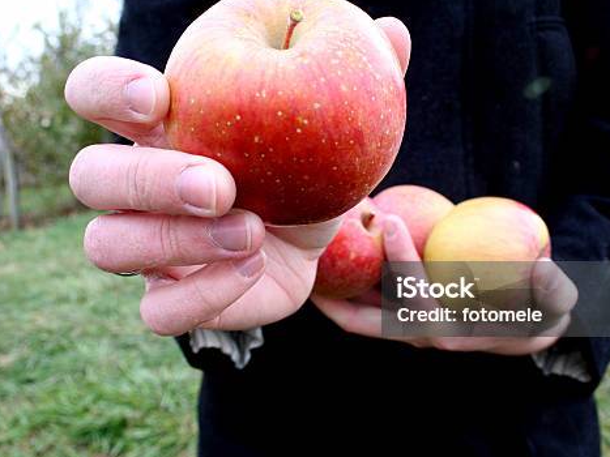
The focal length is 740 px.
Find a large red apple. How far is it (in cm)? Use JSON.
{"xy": [289, 99], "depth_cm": 24.1}
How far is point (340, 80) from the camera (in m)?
0.244
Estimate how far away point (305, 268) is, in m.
0.321
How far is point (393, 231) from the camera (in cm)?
34.2
